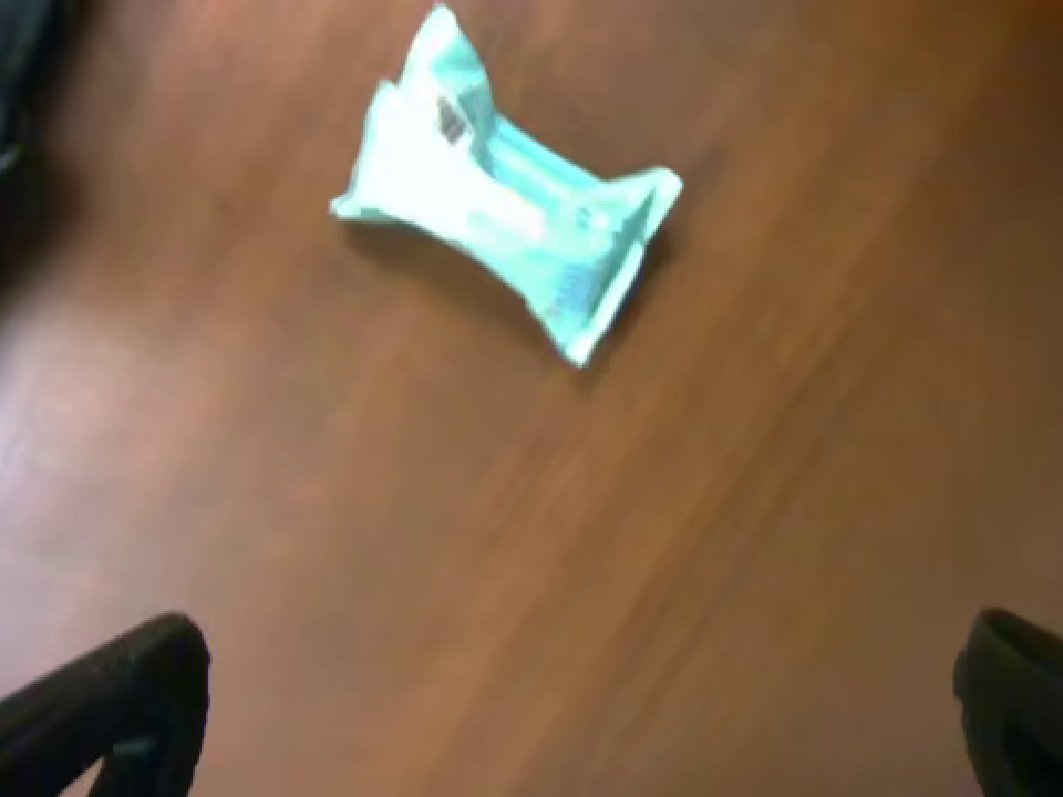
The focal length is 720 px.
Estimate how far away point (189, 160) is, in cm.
27.6
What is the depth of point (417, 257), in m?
0.301
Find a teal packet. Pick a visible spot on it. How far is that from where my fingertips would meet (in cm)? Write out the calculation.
Where the fingertips would meet: pixel (604, 654), depth ≈ 9.5 cm
Teal packet: pixel (459, 178), depth ≈ 24.9 cm
Ahead = object depth - fingertip depth = 24.9 - 9.5 = 15.4 cm
Right of the fingertips ≈ -5.2 cm
Down from the fingertips ≈ -11.1 cm
Total distance = sqrt(ahead^2 + right^2 + down^2) = sqrt(15.4^2 + (-5.2)^2 + (-11.1)^2) = 19.7 cm
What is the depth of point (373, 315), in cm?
30.4
